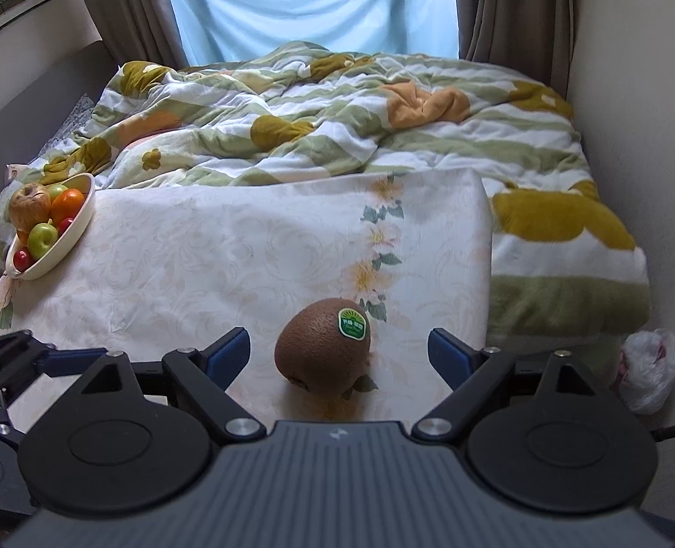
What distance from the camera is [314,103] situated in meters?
0.772

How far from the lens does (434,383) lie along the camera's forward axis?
0.579 ft

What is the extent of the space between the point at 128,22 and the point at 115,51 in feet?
0.772

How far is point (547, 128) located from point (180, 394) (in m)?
0.792

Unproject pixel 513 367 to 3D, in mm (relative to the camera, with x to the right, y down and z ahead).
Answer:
(51, 28, 83)

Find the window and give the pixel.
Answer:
(311, 20)

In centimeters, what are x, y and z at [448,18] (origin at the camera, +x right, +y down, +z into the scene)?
(44.4, -100.4, 94.5)

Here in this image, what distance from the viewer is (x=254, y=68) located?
964 mm

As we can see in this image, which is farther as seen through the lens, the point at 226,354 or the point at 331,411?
the point at 331,411

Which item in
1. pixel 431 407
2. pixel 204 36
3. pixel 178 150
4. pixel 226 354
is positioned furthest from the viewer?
pixel 204 36

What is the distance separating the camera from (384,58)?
2.795 feet

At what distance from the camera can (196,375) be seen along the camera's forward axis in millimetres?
79

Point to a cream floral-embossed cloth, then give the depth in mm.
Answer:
(228, 257), 265 mm

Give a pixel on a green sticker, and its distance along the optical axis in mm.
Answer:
[353, 325], 179 mm

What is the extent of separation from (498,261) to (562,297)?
0.306 ft

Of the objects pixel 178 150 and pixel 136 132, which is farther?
pixel 136 132

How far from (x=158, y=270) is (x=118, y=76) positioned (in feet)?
3.743

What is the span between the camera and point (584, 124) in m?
0.705

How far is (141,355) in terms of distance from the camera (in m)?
0.220

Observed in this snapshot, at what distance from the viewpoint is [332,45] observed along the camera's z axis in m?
1.142
